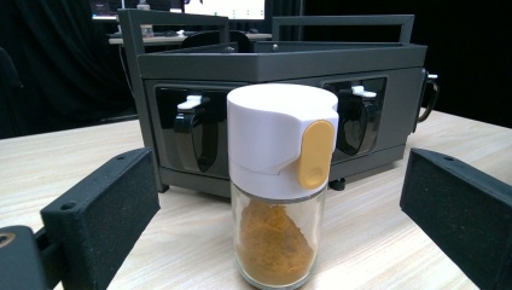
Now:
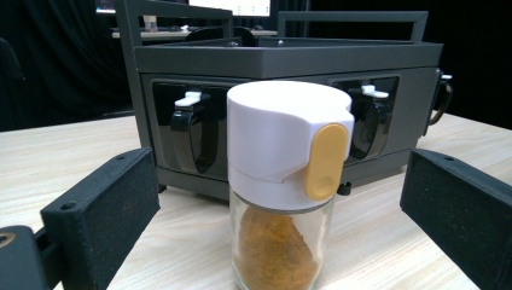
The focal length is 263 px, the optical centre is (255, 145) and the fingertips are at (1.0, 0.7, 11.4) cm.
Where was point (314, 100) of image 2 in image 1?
[307, 100]
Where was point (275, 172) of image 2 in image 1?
[271, 165]
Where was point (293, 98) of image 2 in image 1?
[288, 98]
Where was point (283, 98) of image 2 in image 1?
[277, 99]
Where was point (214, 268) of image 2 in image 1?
[217, 260]
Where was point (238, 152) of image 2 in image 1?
[238, 148]
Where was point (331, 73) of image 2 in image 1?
[322, 75]
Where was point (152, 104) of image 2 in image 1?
[155, 108]
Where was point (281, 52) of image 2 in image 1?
[276, 57]
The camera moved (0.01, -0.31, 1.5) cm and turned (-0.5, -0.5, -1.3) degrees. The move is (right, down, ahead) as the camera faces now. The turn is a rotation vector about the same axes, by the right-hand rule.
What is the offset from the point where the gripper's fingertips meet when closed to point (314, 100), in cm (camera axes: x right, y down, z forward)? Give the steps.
In image 1: (307, 100)
Lens distortion: small
Corrected for the turn = (307, 100) rotated by (0.5, 0.5, 1.3) degrees = (311, 99)
Shift in x = 311 - 314 = -3 px, too small to triangulate
Estimated depth ≈ 10.3 cm
Right of the camera = (x - centre x) × depth / focal length = (314 - 255) × 10.3 / 263 = 2.3 cm
Down from the camera = (y - centre y) × depth / focal length = (100 - 145) × 10.3 / 263 = -1.8 cm
Offset = (right, down, depth) - fingertips = (2.3, -1.8, 10.3) - (1.0, 0.7, 11.4) = (1.3, -2.5, -1.1) cm
Is that point where the fingertips would close? no
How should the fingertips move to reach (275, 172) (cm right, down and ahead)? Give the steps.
In image 1: (271, 165)
Lens distortion: small
Corrected for the turn = (271, 165) rotated by (0.5, 0.5, 1.3) degrees = (273, 163)
Shift in y = 163 - 172 = -9 px, too small to triangulate
Estimated depth ≈ 12.1 cm
Right of the camera = (x - centre x) × depth / focal length = (275 - 255) × 12.1 / 263 = 0.9 cm
Down from the camera = (y - centre y) × depth / focal length = (172 - 145) × 12.1 / 263 = 1.2 cm
Offset = (right, down, depth) - fingertips = (0.9, 1.2, 12.1) - (1.0, 0.7, 11.4) = (-0.1, 0.5, 0.7) cm
Is that point where the fingertips would close? maybe
